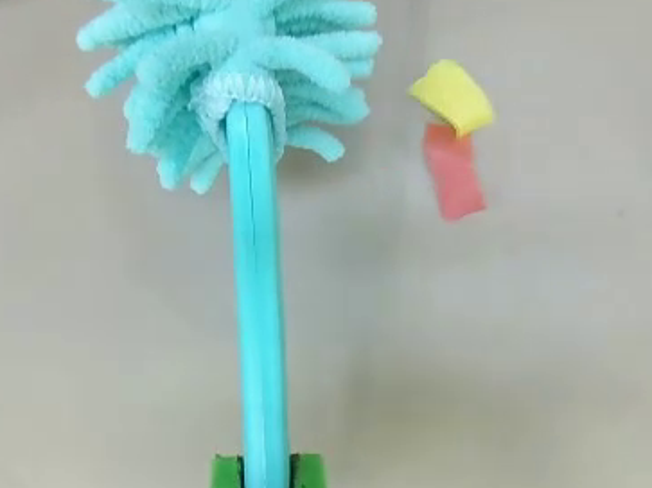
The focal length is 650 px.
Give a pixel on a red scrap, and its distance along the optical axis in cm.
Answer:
[449,174], 28.5 cm

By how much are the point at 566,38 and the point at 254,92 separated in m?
0.200

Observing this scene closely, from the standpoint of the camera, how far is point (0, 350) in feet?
1.049

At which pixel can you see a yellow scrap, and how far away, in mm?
[449,92], 282 mm

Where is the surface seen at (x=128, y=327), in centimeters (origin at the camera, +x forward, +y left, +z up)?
(30.8, 9.6, -4.0)

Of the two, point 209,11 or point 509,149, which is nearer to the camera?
point 209,11

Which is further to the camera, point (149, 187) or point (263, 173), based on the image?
point (149, 187)

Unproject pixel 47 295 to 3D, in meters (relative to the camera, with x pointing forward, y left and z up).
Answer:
(0.314, 0.142, -0.025)

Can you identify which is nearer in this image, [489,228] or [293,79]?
[293,79]

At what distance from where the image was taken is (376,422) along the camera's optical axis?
291 millimetres

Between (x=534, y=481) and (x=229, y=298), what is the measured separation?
0.166 metres

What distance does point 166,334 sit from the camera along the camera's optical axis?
0.305 m

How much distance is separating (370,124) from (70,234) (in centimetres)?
15.7

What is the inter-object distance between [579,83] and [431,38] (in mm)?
69

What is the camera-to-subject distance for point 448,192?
285 millimetres

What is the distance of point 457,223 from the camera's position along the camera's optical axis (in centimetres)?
28.5

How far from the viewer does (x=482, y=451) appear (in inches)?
11.18

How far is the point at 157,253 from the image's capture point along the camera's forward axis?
0.305 meters

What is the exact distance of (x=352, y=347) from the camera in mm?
292
